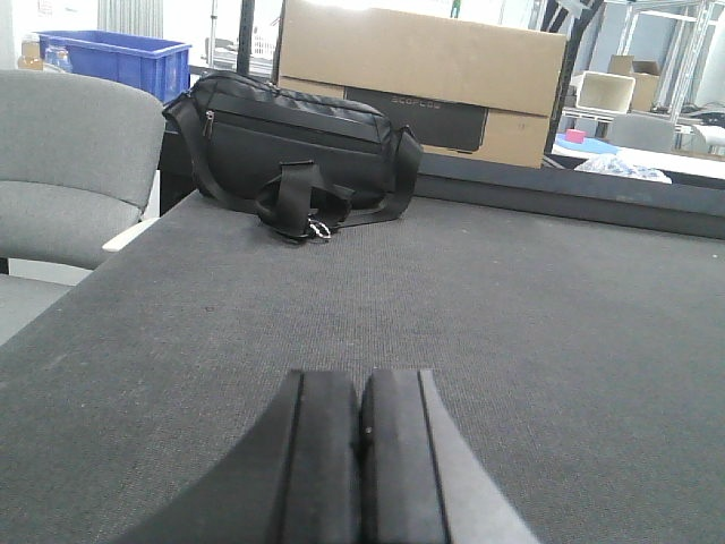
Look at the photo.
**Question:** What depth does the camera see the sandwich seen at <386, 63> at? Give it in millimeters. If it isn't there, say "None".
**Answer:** None

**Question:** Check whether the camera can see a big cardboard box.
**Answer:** yep

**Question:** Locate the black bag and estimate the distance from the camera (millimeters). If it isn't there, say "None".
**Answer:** <295, 142>, 774 millimeters

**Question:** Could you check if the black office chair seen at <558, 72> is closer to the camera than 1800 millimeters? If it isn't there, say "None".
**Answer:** None

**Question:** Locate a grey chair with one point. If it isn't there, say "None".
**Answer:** <68, 158>

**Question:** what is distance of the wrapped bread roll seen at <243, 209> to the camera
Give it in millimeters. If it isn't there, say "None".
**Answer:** None

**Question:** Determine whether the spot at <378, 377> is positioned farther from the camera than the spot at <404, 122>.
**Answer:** nope

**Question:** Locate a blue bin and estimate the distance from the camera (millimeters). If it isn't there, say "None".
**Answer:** <126, 67>, 1430 millimeters

